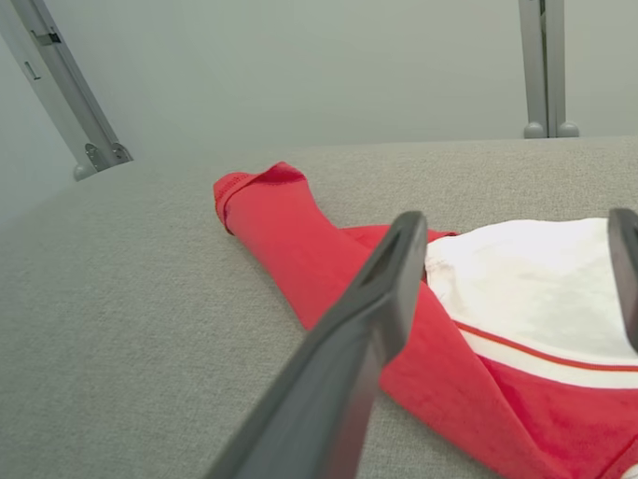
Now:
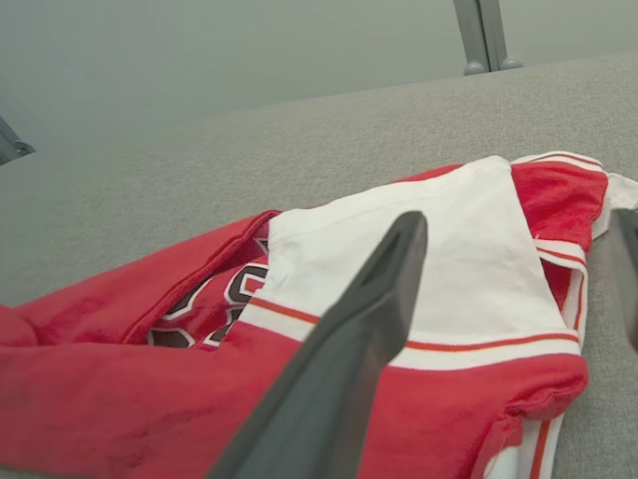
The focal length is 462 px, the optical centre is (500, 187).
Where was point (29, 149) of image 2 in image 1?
[125, 152]
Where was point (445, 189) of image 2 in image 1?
[530, 241]
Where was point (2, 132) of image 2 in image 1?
[104, 132]
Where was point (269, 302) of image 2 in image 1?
hidden
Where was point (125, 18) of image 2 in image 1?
[234, 50]
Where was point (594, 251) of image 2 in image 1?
out of view
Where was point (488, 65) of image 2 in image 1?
[547, 127]
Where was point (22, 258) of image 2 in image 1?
[152, 251]
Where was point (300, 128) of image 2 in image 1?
[391, 169]
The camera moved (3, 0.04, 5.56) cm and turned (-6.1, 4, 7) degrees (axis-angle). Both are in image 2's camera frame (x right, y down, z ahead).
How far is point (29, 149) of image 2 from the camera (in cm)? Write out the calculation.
Match in image 1: (125, 152)
Lens distortion: too large to triangulate
Depth by eye ≈ 93.8 cm
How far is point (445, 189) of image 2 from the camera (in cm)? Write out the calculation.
Match in image 1: (530, 241)
Lens distortion: small
Without the rotation = (530, 241) rotated by (6.1, -4, -7) degrees = (501, 190)
Parallax in x = 501 − 445 = 56 px
Pixels from centre = 501 − 500 = 1 px
Depth = (focal length × move right − pixels from centre × move ahead) ÷ parallax = (462 × 3 − 1 × 5.56) ÷ 56 = (1386 − 5.56) ÷ 56 = 1380.44 ÷ 56 = 24.7 cm
